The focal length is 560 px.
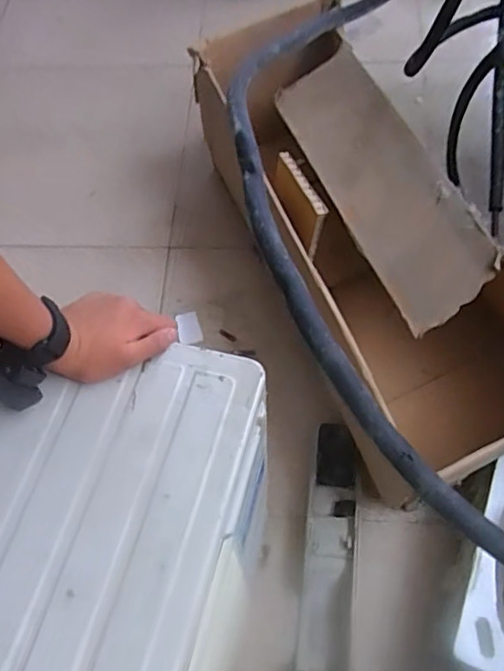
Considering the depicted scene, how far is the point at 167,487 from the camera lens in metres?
0.485

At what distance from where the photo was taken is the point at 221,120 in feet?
3.804

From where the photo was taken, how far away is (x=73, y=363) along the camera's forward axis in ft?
1.712

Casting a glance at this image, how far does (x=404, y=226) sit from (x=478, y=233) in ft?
0.392

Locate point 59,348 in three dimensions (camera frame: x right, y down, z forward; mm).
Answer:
(-169, 17, 492)

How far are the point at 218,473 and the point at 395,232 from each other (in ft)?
2.013

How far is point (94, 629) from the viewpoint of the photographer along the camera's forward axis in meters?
0.424

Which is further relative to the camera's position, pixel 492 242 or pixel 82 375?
pixel 492 242

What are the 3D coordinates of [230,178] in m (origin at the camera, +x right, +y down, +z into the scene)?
(-0.045, -0.317, 1.228)

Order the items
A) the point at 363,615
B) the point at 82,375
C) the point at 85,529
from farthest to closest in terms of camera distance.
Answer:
the point at 363,615 > the point at 82,375 > the point at 85,529

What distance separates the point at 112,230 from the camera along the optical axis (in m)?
1.312

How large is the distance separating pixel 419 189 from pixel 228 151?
1.359ft

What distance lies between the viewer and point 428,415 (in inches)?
40.39

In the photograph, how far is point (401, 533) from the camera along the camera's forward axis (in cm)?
94.3

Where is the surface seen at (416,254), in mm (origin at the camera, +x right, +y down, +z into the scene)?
(264, -119, 917)

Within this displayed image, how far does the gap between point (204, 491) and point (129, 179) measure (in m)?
1.063

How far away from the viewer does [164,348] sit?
1.799 feet

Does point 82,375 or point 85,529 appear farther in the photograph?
point 82,375

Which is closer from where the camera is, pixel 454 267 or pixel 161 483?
pixel 161 483

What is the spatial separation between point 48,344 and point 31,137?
1179mm

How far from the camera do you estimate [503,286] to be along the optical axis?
2.847 feet

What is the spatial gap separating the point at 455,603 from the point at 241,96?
83.4 cm

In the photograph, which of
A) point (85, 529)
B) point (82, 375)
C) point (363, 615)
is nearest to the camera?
point (85, 529)
